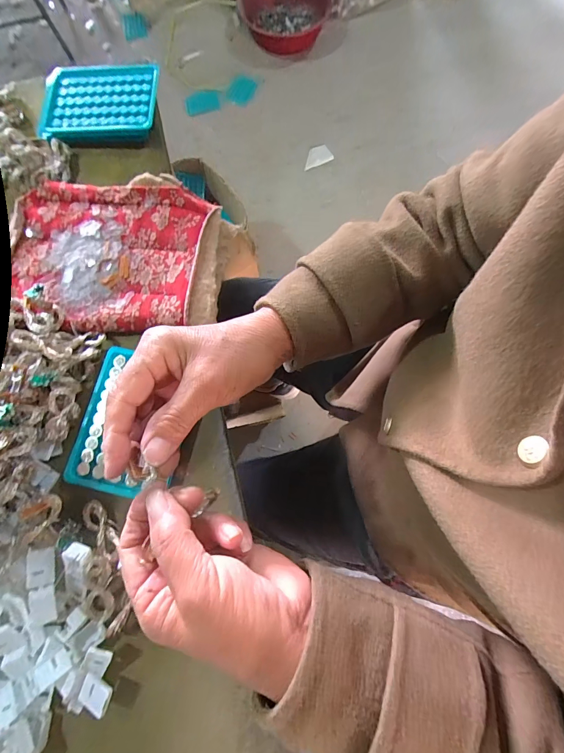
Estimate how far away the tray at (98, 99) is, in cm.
40.2
